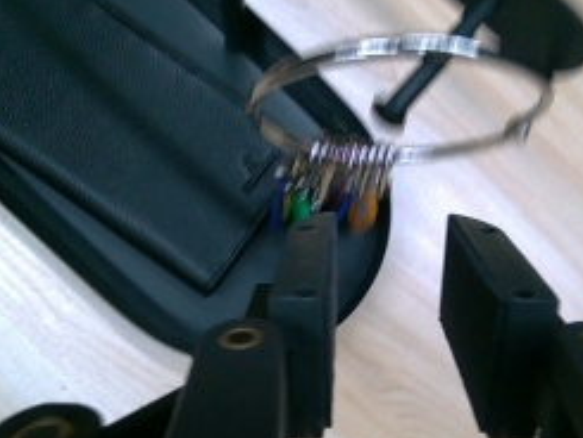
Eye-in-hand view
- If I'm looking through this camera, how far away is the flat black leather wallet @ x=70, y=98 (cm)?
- 28.7 cm.
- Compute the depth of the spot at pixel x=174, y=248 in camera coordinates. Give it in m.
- 0.273 m.
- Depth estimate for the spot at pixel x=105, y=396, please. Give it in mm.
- 277 mm.
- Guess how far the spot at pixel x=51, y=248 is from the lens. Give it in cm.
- 28.5 cm.
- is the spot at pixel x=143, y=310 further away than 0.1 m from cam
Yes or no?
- Yes.
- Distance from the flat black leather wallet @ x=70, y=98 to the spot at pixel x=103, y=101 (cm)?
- 1.6 cm.
